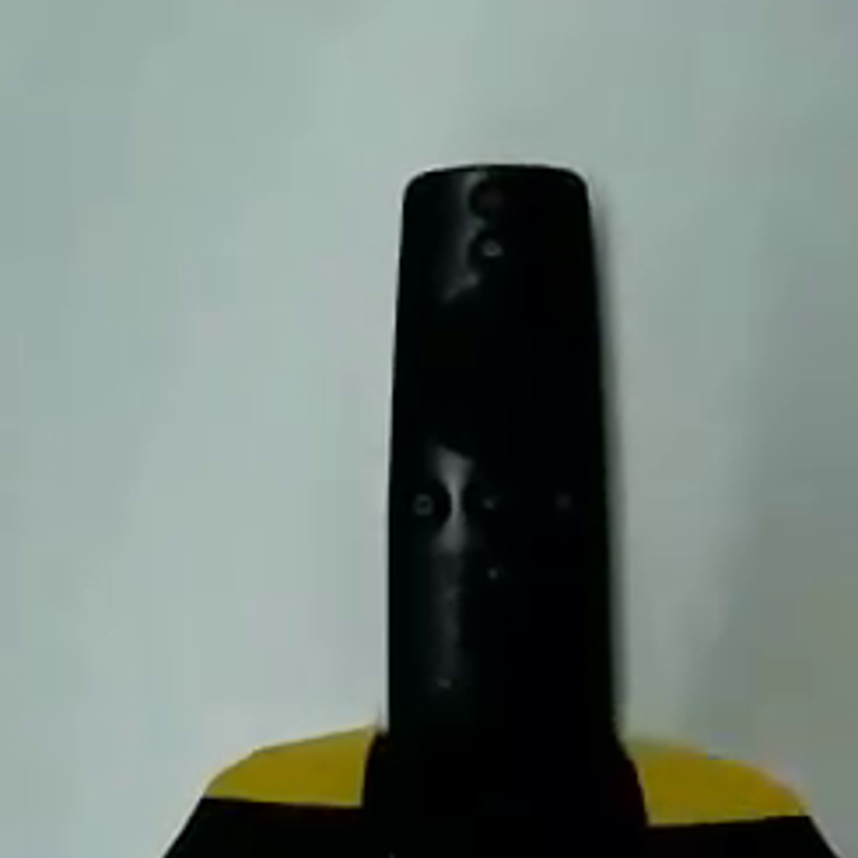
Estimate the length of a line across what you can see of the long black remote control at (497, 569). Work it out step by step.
Physical span ≈ 3.5 cm
Endpoints: (390, 569), (607, 569)
Apparent span = 607 − 390 = 217 px
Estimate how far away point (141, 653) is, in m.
0.130
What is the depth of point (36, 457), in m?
0.143
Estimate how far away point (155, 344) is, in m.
0.150
